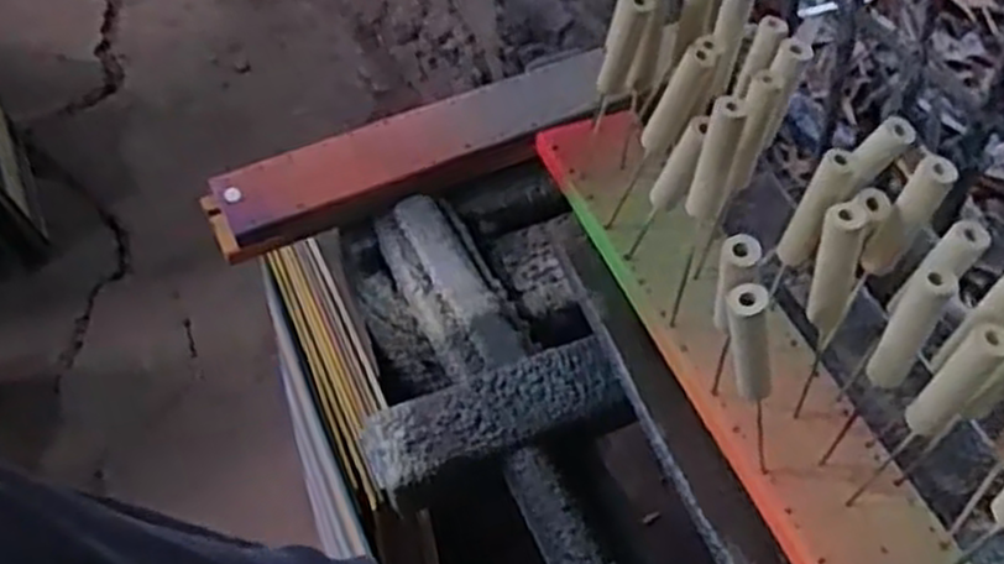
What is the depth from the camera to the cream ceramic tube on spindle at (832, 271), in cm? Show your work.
Edge pixels: (852, 201), (819, 343)
Real span across the line of sight ≈ 8.1 cm
Span in pixels = sqrt((852 - 819)^2 + (343 - 201)^2) = 146 px
Focal length ≈ 980 px
Distance from the camera = focal length * real span / span in pixels = 980 * 8.1 / 146 = 54.4 cm
